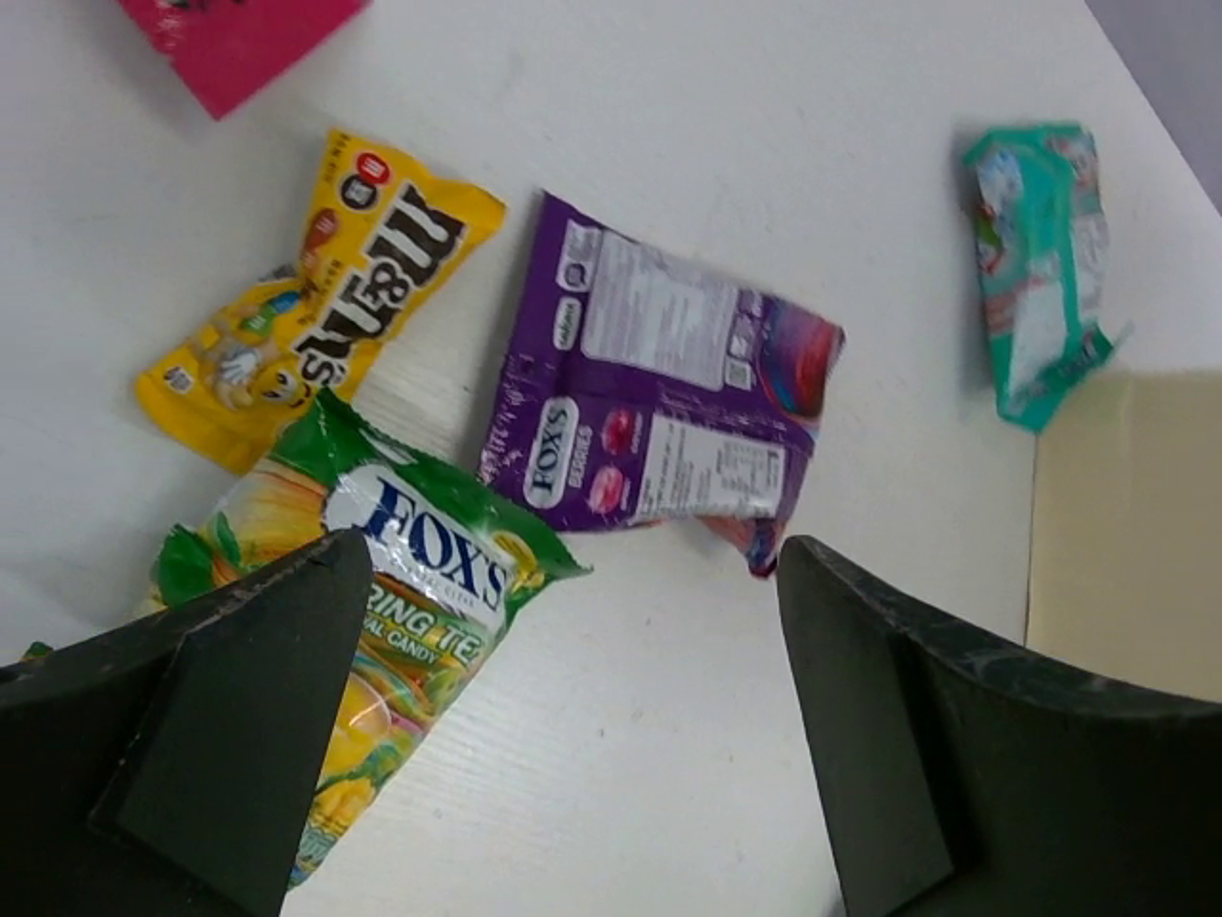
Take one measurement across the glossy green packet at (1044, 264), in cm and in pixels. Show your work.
Real size ≈ 15.6 cm
Endpoints: (1028, 129), (1061, 404)
Size in the image = √((1061 - 1028)² + (404 - 129)²) = 277 px
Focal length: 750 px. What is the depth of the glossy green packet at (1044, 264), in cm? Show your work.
Distance = focal length · real size / size in the image = 750 · 15.6 / 277 = 42.2 cm
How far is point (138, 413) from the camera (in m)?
0.250
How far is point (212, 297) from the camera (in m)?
0.257
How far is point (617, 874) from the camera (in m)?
0.359
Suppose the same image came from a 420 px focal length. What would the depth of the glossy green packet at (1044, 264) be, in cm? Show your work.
Distance = focal length · real size / size in the image = 420 · 15.6 / 277 = 23.7 cm
